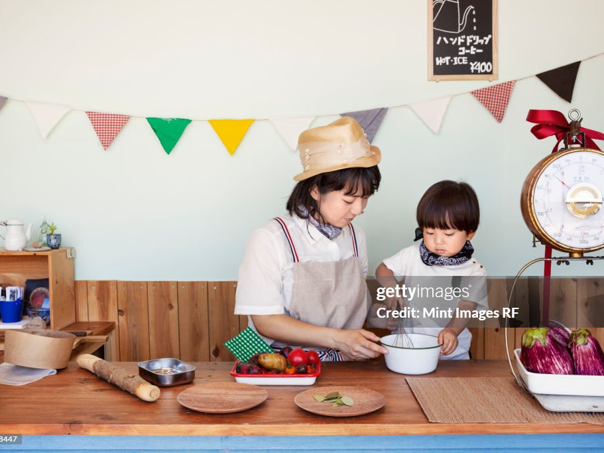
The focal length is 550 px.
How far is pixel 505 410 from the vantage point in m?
1.48

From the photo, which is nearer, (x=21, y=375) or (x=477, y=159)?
(x=21, y=375)

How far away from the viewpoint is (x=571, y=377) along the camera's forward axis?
150 cm

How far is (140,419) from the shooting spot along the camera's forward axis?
4.73ft

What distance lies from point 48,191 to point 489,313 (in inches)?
98.7

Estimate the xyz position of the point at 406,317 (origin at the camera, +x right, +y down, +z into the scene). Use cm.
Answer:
(48, 42, 254)

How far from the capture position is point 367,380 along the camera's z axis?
1766mm

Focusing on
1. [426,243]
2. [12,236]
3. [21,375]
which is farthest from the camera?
[12,236]

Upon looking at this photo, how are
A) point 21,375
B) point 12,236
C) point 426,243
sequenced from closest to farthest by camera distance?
1. point 21,375
2. point 426,243
3. point 12,236

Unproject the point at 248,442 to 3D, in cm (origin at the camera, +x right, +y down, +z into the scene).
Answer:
(-14, 56, 142)

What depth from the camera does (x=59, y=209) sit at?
10.1 feet

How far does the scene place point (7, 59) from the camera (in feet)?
9.85

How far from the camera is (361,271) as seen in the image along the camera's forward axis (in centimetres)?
240

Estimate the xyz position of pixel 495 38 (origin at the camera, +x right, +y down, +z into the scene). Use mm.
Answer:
(1043, -1014, 2966)

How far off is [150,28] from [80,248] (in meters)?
1.27

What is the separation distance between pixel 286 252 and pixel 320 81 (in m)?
1.22

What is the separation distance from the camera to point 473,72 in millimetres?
2989

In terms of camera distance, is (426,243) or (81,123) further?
(81,123)

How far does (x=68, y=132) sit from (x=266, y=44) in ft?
3.91

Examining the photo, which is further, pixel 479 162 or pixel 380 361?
pixel 479 162

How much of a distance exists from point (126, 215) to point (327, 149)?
1485 mm

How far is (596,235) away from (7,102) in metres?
2.95

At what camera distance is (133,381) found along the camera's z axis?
1.62 metres
